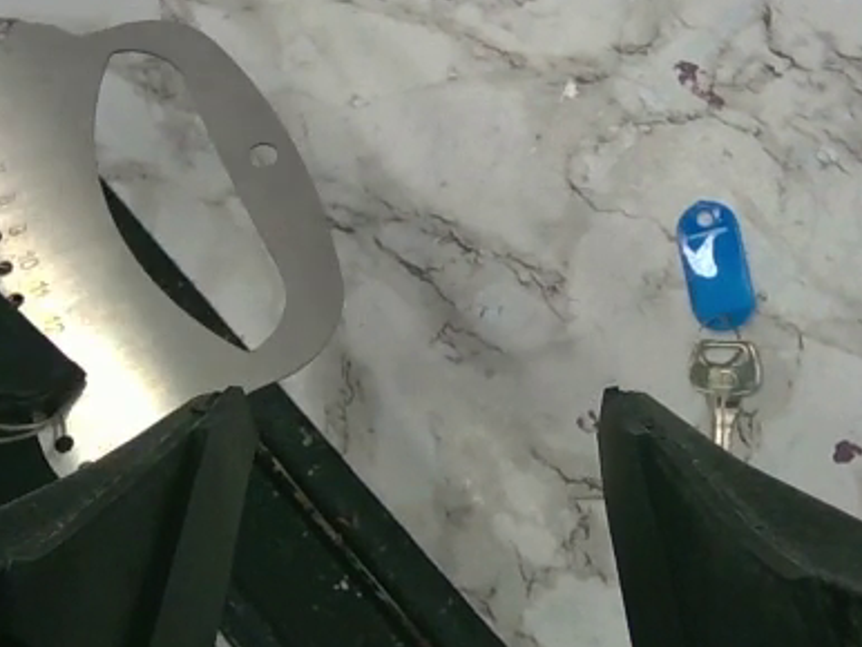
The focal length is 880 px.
<question>Is the tiny blue-headed key seen at x=711, y=244 thinner than 1 cm in width?
[A] Yes [B] No</question>
<answer>B</answer>
<question>In this photo, which way must the tiny blue-headed key seen at x=711, y=244 travel vertically to reach the silver key seen at x=726, y=373: up or down?
[A] up [B] down</question>
<answer>B</answer>
<question>Please say which way the tiny blue-headed key seen at x=711, y=244 must be moved horizontally for it to be centred in this photo.
[A] right [B] left</question>
<answer>B</answer>
<question>Holding the camera still, in which sideways direction must the silver key seen at x=726, y=373 be moved to be centred in the image?
[A] left [B] right</question>
<answer>A</answer>
